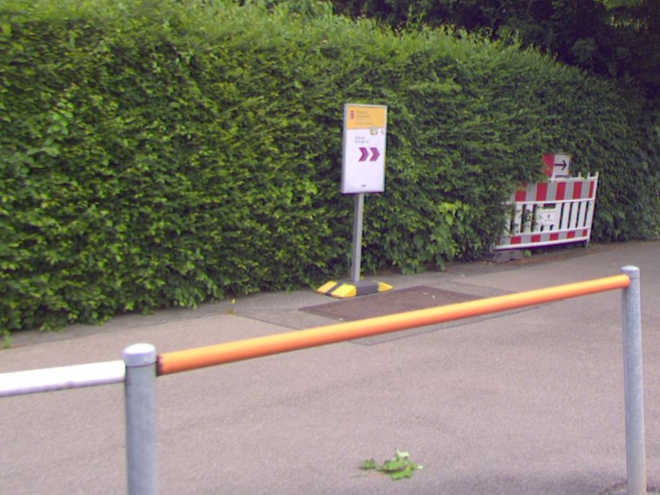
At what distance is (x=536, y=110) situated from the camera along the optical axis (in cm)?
1064

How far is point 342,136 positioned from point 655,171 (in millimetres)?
7307

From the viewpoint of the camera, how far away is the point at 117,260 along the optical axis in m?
7.29

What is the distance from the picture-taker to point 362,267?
9.29 metres

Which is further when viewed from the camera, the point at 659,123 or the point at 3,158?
the point at 659,123

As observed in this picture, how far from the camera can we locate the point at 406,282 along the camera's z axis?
8.82 m

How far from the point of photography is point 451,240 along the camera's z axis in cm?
1002

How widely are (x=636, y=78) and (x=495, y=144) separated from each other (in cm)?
435

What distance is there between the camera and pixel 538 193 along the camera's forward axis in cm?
1108

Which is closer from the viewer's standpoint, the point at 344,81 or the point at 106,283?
the point at 106,283

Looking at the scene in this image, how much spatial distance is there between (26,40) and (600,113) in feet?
26.4

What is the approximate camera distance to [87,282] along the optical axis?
7242mm

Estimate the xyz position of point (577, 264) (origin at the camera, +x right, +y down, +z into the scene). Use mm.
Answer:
(3041, 214, 10154)

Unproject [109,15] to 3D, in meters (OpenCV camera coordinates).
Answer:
(-1.77, -1.81, 6.95)

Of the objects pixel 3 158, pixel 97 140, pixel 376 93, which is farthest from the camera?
pixel 376 93

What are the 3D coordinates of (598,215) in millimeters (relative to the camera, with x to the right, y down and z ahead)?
(3958, -433, 12115)

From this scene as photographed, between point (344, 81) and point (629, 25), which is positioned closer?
point (344, 81)

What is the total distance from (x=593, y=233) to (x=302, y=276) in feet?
17.7

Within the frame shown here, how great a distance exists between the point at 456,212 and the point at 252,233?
2.94 meters

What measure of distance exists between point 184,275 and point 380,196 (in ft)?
7.64

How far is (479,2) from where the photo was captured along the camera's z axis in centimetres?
1330

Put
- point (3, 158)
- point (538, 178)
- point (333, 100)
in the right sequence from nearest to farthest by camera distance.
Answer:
point (3, 158), point (333, 100), point (538, 178)

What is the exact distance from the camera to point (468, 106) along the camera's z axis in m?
9.72
